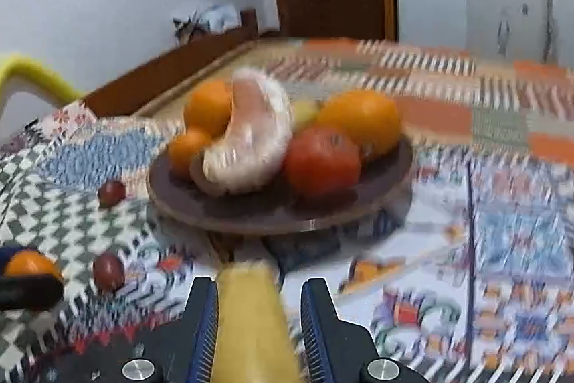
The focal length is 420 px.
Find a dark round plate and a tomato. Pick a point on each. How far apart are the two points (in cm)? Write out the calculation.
Dark round plate: pixel (275, 208), depth ≈ 26.6 cm
Tomato: pixel (324, 157), depth ≈ 24.0 cm
Difference in the image plane ≈ 4.1 cm
Depth difference = 26.6 - 24.0 = 2.6 cm
Total distance = √(difference in the image plane² + depth difference²) = √(4.1² + 2.6²) = 4.9 cm
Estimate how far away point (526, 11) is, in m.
1.284
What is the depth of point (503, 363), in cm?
15.5
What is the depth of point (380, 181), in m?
0.269
